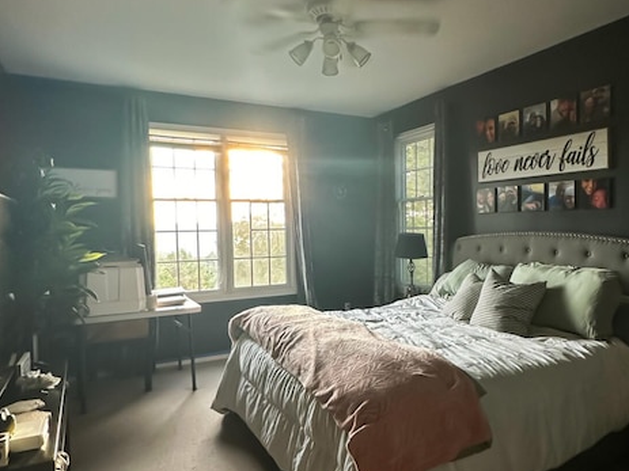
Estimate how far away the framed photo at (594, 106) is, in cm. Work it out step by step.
Edge pixels: (597, 86), (596, 126)
True size ≈ 29.0 cm
Size in the image = √((597 - 596)² + (126 - 86)²) = 40 px
Focal length ≈ 440 px
Distance = focal length × true size / size in the image = 440 × 29.0 / 40 = 319.0 cm
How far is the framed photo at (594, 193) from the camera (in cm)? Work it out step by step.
Edge pixels: (576, 193), (613, 193)
True size ≈ 26.9 cm
Size in the image = 613 - 576 = 37 px
Distance = focal length × true size / size in the image = 440 × 26.9 / 37 = 319.9 cm
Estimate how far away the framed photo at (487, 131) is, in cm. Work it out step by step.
Edge pixels: (485, 117), (486, 148)
True size ≈ 28.0 cm
Size in the image = √((486 - 485)² + (148 - 117)²) = 31 px
Distance = focal length × true size / size in the image = 440 × 28.0 / 31 = 397.4 cm
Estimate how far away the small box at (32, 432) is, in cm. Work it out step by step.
Edge pixels: (29, 411), (29, 452)
True size ≈ 15.5 cm
Size in the image = 452 - 411 = 41 px
Distance = focal length × true size / size in the image = 440 × 15.5 / 41 = 166.3 cm
